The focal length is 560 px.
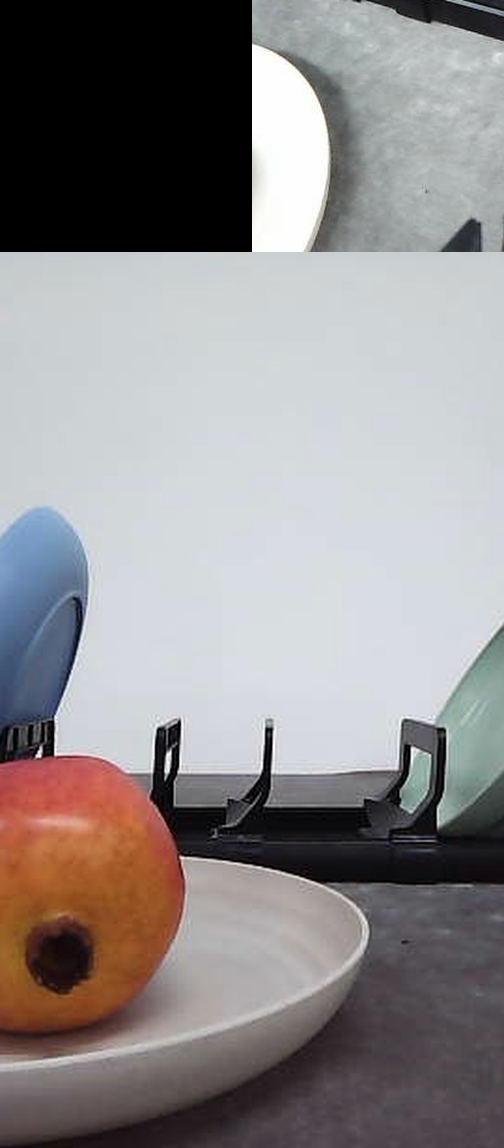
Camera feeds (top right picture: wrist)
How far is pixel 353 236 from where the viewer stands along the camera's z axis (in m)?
0.290

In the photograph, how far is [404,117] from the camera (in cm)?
31.1

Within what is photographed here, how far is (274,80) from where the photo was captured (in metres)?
0.336

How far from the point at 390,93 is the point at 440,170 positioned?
0.194ft

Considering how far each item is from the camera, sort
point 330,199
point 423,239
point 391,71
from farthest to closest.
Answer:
1. point 391,71
2. point 330,199
3. point 423,239

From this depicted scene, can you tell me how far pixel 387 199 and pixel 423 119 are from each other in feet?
0.153

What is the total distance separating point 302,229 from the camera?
28.4 cm

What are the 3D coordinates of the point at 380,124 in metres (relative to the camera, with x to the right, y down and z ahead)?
(0.001, -0.001, 0.315)

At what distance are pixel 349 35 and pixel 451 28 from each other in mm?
66

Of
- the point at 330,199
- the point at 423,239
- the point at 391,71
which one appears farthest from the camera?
the point at 391,71

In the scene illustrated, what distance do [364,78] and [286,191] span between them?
0.254 ft

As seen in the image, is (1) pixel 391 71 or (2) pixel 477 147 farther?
(1) pixel 391 71

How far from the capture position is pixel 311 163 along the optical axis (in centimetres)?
30.6

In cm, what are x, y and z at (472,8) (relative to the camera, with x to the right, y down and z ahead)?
(5.0, -6.4, 30.0)

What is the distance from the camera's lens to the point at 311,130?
1.026 ft

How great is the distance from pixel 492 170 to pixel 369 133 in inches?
2.95

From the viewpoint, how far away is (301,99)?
31.9 cm

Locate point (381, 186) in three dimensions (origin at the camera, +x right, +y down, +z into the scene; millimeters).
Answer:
(2, 31, 297)

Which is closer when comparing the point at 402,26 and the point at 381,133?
the point at 381,133

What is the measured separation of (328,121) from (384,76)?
40 mm

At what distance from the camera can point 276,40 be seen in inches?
14.80

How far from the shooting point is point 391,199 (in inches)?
11.45

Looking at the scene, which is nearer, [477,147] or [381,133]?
[477,147]
